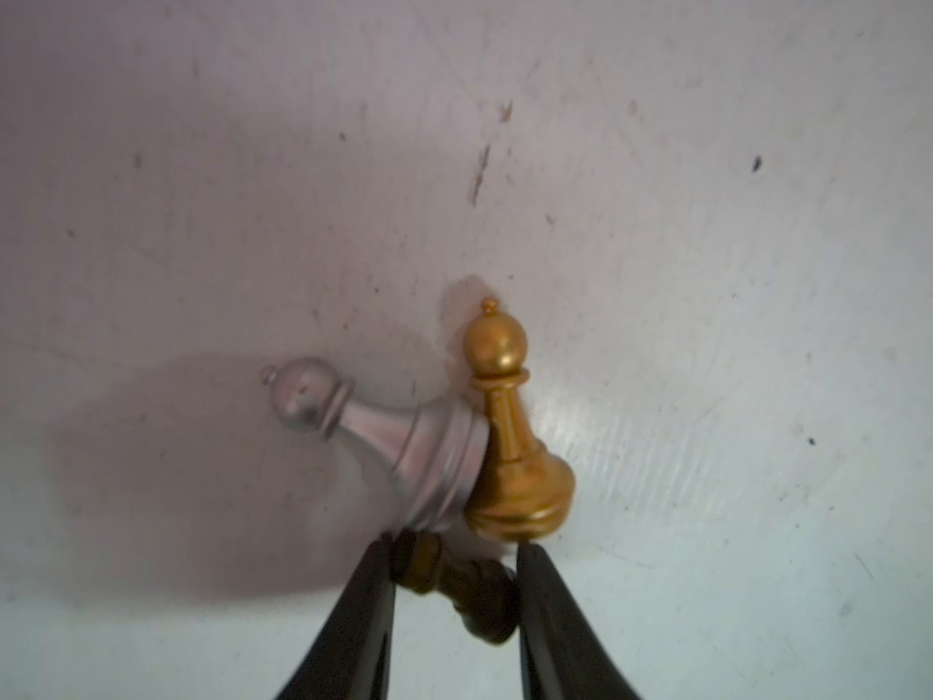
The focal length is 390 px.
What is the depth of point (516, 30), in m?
0.067
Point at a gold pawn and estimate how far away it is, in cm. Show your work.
Position in the image: (517, 506)
Endpoints: (518, 322), (519, 540)
Size in pixels = √((519 − 518)² + (540 − 322)²) = 218 px
True size ≈ 4.4 cm
Distance = focal length × true size / size in pixels = 390 × 4.4 / 218 = 7.9 cm
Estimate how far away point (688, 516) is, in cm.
11.1
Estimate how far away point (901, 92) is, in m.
0.084
